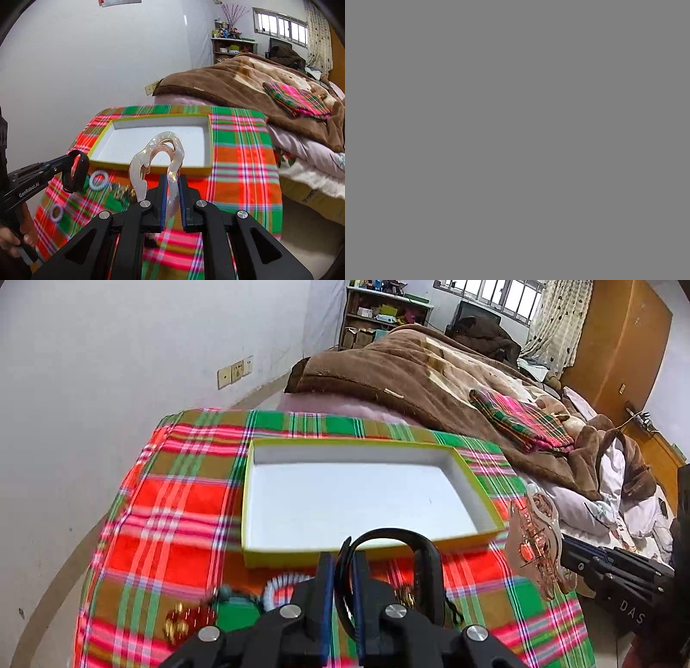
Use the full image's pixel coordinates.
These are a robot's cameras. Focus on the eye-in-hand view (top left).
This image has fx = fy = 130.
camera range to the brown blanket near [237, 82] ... 513mm.
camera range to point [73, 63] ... 576mm.
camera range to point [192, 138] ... 303mm.
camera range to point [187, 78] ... 506mm.
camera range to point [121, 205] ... 215mm.
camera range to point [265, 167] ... 211mm.
